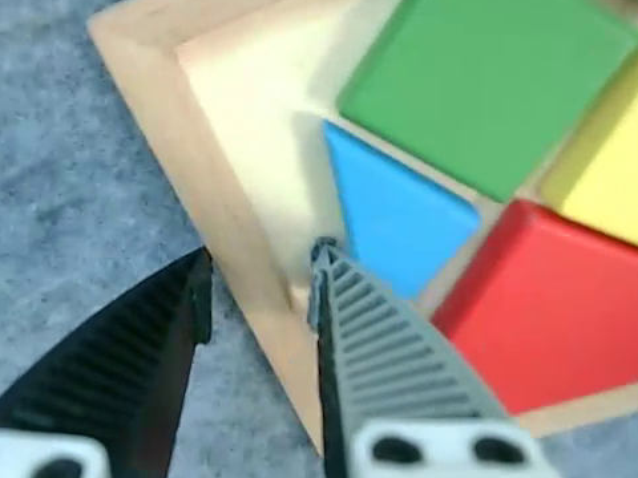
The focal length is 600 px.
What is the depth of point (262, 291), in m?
0.121
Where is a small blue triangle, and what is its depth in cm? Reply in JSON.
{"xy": [396, 214], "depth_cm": 11.3}
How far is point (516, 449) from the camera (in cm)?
7.4
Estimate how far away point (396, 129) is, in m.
0.102
